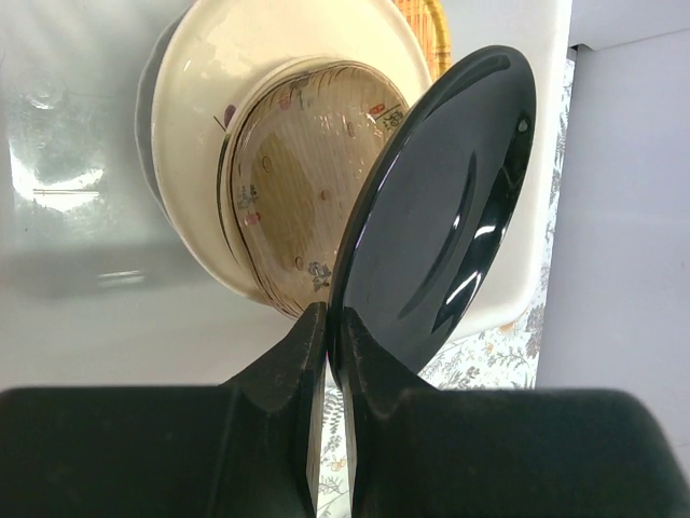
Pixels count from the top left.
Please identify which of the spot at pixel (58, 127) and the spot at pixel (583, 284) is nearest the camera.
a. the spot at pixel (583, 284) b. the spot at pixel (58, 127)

b

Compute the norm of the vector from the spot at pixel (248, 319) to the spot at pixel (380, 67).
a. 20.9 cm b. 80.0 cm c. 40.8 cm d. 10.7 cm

a

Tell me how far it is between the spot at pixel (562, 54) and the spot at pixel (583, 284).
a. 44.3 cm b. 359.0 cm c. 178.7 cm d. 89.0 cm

a

